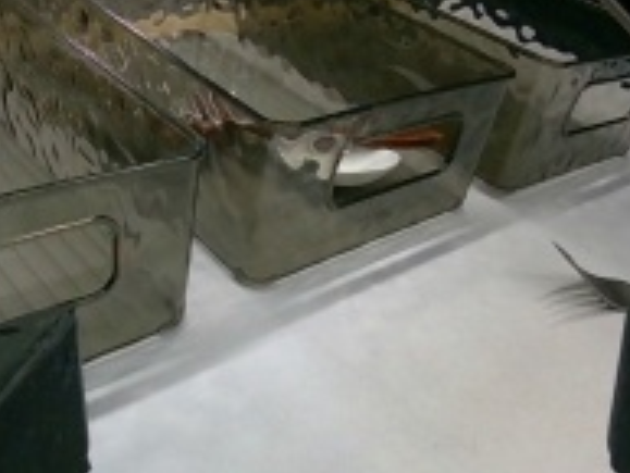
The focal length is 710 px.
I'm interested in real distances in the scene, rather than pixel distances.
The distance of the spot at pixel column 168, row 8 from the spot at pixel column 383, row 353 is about 0.328 metres.
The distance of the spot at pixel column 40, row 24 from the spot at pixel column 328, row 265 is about 0.160 metres.
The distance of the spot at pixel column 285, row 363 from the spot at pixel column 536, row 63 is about 0.206 metres.
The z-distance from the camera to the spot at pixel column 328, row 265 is 0.323 metres.
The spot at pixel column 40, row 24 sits 0.301 metres from the camera.
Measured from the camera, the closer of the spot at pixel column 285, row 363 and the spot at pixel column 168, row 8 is the spot at pixel column 285, row 363.
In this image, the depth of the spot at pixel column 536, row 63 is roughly 0.365 metres.
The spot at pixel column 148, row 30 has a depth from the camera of 0.500 metres.
